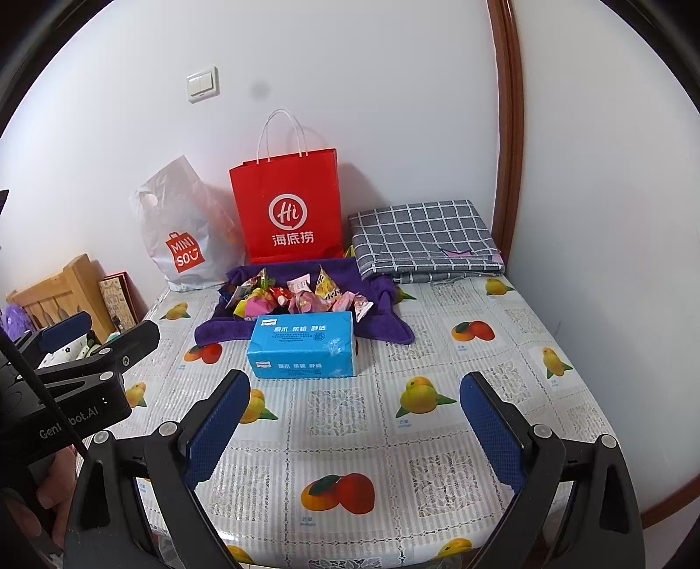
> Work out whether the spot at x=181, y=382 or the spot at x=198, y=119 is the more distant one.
the spot at x=198, y=119
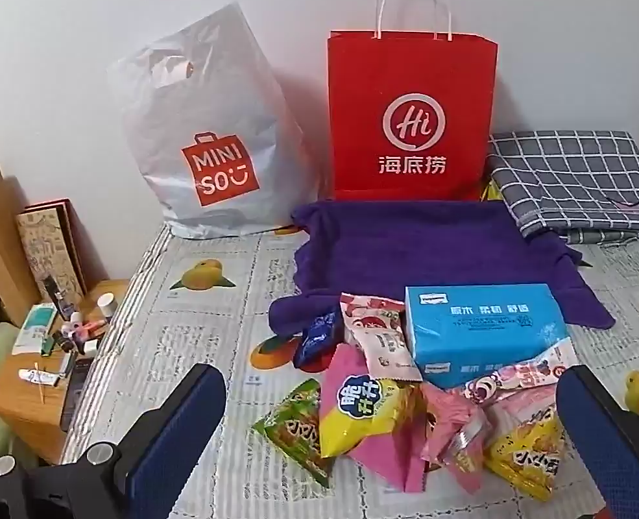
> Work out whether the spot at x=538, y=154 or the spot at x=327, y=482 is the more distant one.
the spot at x=538, y=154
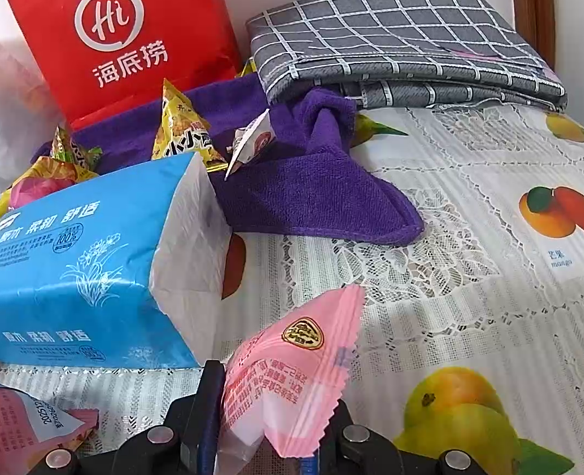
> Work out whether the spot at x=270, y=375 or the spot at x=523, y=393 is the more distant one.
the spot at x=523, y=393
